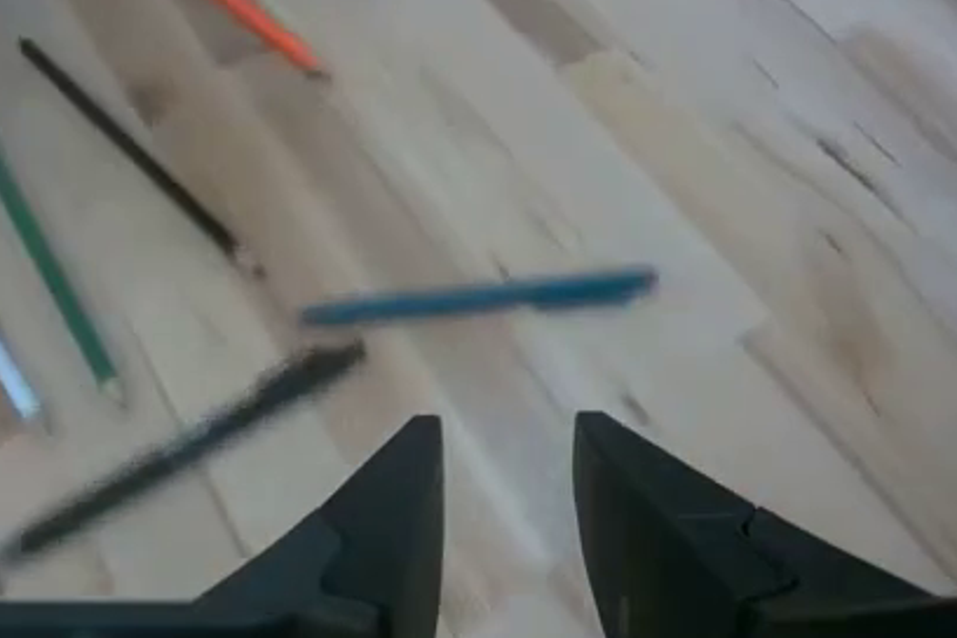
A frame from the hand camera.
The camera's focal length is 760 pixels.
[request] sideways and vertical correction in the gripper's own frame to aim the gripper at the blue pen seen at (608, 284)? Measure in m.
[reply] right 0.058, down 0.044
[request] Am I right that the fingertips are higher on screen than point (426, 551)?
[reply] yes
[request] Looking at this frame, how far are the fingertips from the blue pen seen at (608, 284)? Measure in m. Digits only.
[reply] 0.207
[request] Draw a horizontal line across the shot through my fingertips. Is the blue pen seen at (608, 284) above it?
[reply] yes
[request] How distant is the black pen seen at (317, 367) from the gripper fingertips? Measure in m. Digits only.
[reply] 0.188
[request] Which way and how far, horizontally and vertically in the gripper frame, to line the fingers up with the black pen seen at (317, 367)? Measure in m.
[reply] left 0.056, down 0.067
